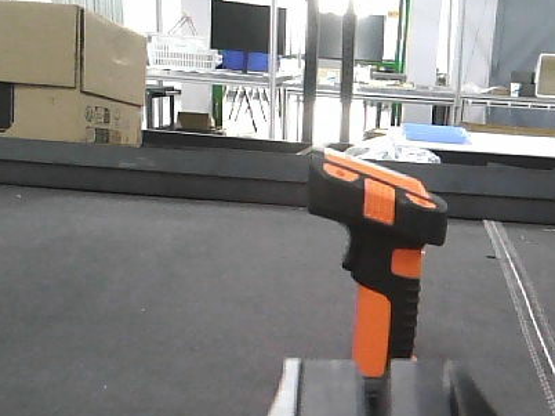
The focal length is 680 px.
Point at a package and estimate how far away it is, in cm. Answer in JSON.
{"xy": [21, 68], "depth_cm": 107.6}
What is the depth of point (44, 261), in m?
0.748
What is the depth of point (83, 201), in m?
1.026
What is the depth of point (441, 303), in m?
0.689
